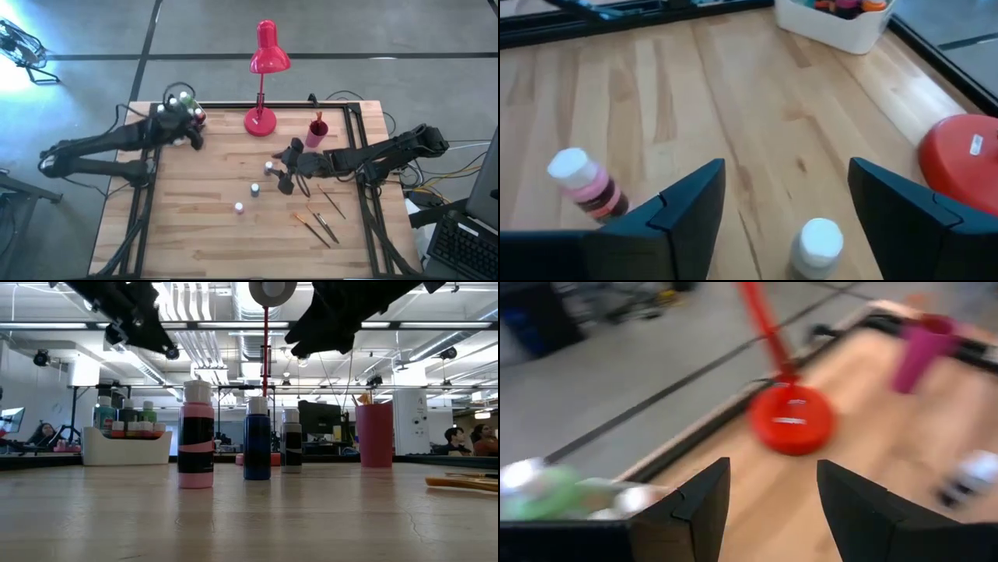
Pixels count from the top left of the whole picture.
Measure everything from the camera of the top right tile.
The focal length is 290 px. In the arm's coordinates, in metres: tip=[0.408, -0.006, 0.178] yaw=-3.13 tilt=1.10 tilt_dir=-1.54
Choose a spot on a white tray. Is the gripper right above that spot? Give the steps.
White tray: pixel (838, 16)
Where the gripper would land: (789, 268)
Gap right in the image: about 0.099 m
Gap up in the image: about 0.376 m
Image right, in the arm's axes = (cos(yaw), sin(yaw)) = (cos(-3.13), sin(-3.13)) = (-1.000, -0.012)
Image up, in the arm's axes = (-sin(yaw), cos(yaw)) = (0.012, -1.000)
Move = gap right * image right + gap up * image up = 0.099 * (-1.000, -0.012) + 0.376 * (0.012, -1.000) = (-0.094, -0.377) m
Target = tip + move = (0.408, -0.006) + (-0.094, -0.377) = (0.314, -0.383) m
Distance to move = sqrt((-0.094)^2 + (-0.377)^2) = 0.389 m
Lined up (within 0.02 m)? 0.389 >= 0.02, so no
